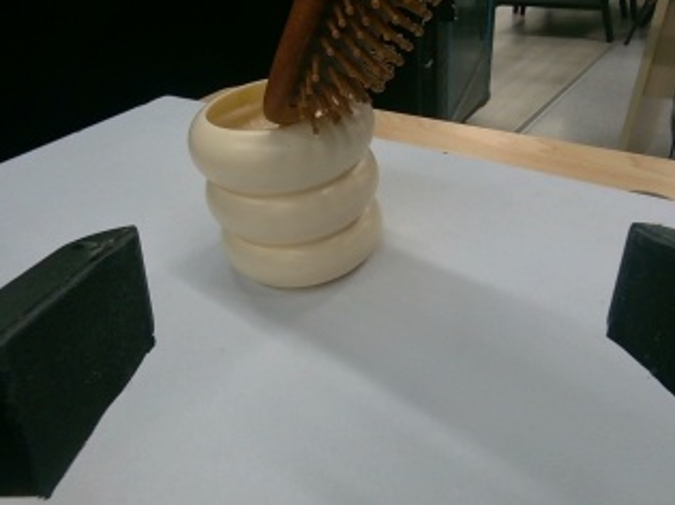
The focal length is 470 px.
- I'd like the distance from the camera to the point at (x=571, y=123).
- 77.0 inches
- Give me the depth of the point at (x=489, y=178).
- 13.9 inches
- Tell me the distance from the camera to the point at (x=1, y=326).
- 2.3 inches
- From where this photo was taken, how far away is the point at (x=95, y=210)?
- 15.2 inches
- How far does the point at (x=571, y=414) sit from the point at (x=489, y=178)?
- 8.0 inches
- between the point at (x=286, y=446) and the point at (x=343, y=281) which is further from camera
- The point at (x=343, y=281)
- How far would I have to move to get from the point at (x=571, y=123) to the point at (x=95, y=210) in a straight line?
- 80.3 inches
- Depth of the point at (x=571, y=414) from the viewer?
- 7.7 inches
